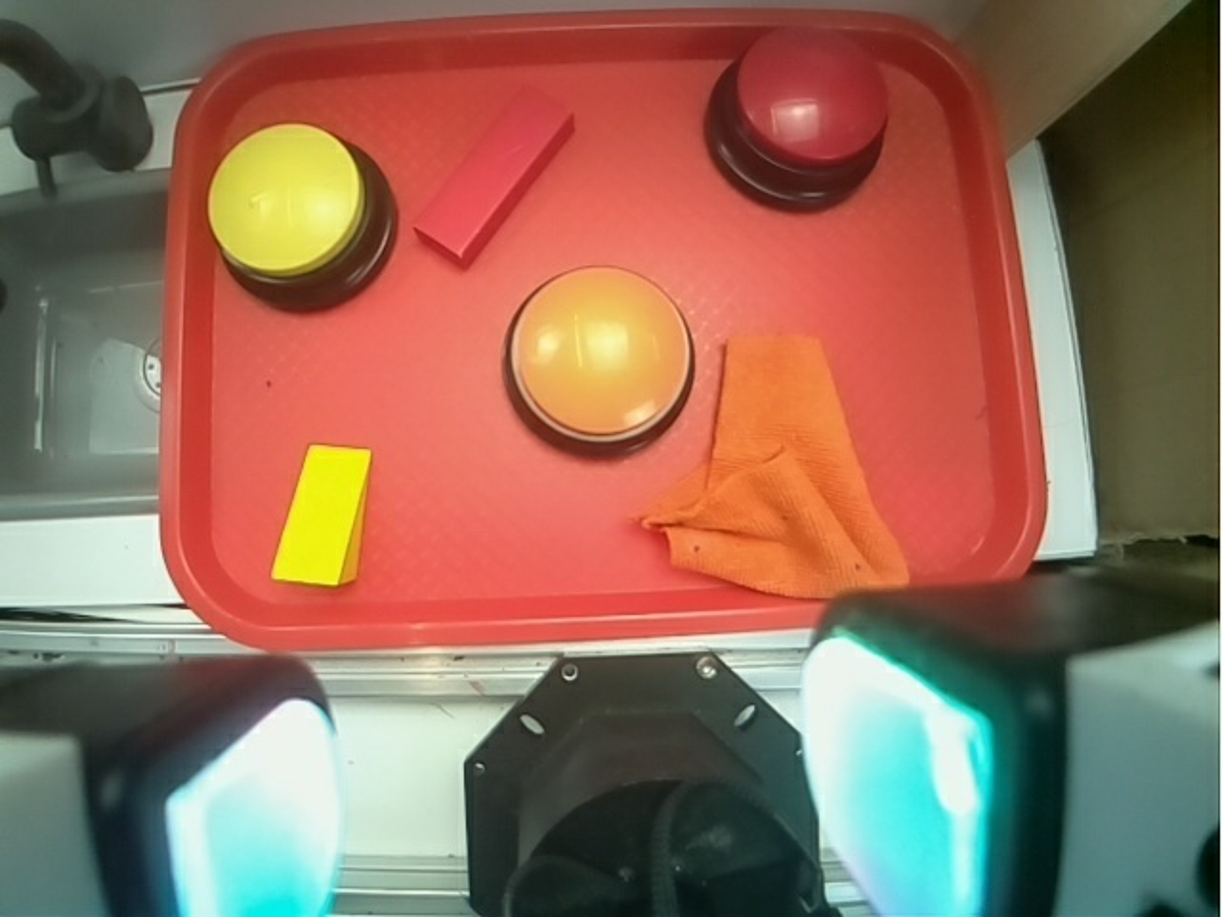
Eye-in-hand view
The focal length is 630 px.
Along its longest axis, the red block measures 9 cm.
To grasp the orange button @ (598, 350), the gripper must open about 8 cm.
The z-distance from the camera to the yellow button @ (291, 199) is 27 cm.
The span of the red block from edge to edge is 3 cm.
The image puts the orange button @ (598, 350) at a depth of 28 cm.
